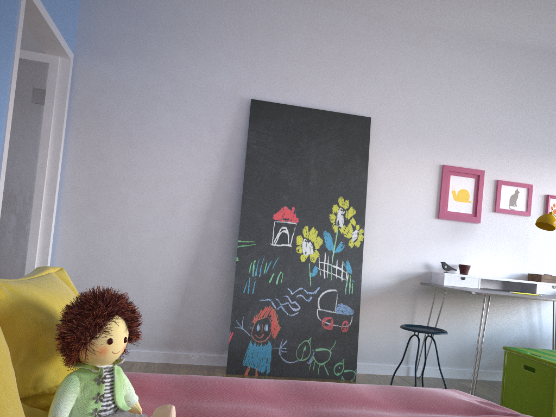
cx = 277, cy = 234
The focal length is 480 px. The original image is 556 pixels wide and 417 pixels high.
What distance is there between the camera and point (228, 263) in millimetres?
3602

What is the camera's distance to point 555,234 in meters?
4.11

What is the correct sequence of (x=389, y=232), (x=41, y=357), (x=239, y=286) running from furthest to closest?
(x=389, y=232) → (x=239, y=286) → (x=41, y=357)

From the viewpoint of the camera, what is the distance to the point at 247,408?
1262mm

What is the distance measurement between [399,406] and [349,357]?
2110 mm

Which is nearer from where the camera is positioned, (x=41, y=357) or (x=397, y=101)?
(x=41, y=357)

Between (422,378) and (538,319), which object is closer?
(422,378)

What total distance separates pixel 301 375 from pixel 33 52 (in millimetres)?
2895

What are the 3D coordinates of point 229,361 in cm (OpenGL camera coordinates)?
(-34, -89, -337)

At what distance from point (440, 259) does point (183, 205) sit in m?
2.09

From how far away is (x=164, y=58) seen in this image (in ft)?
11.6

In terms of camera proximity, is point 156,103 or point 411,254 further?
point 411,254

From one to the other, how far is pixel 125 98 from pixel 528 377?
3254 millimetres

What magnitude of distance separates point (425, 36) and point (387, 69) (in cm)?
44

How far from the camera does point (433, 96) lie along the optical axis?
3.93 metres

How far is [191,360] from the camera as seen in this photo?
139 inches

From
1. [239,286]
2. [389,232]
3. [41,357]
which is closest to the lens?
[41,357]

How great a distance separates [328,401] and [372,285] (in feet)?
8.05

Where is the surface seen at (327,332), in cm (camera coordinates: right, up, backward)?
(36, -71, -353)

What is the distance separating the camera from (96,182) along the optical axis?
135 inches

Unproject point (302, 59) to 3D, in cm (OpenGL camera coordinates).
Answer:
(19, 136, -373)

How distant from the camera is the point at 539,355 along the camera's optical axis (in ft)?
9.54

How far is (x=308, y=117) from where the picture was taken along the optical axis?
369cm
